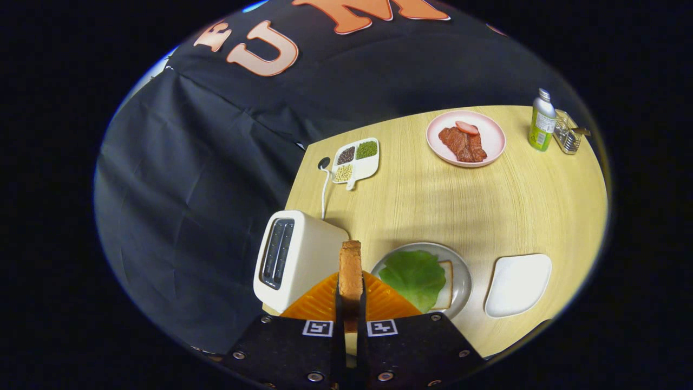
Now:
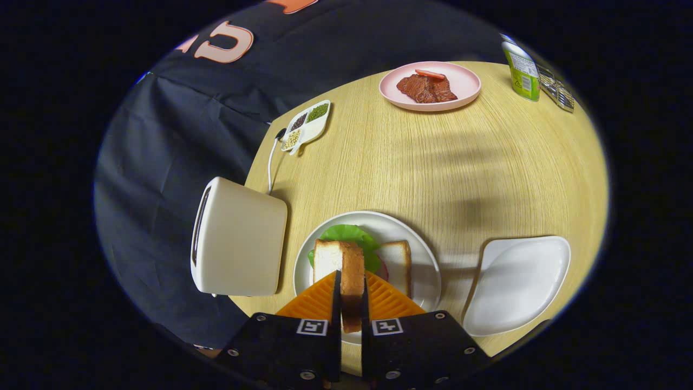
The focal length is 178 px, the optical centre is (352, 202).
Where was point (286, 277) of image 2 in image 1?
hidden
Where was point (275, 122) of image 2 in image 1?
[312, 147]
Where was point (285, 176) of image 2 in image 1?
[339, 206]
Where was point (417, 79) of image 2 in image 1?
[458, 135]
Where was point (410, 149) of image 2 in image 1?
[451, 196]
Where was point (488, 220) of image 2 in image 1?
[498, 245]
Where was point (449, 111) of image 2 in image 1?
[480, 167]
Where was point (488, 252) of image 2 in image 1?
[498, 265]
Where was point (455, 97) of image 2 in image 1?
[485, 155]
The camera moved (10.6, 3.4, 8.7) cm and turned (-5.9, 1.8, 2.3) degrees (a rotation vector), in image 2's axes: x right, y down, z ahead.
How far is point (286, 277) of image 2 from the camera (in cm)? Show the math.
Same point in image 1: hidden, so can't triangulate
Estimated depth ≈ 28.1 cm
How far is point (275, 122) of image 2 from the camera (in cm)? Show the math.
Same point in image 1: (312, 147)
Lens distortion: too large to triangulate
Estimated depth ≈ 61.3 cm
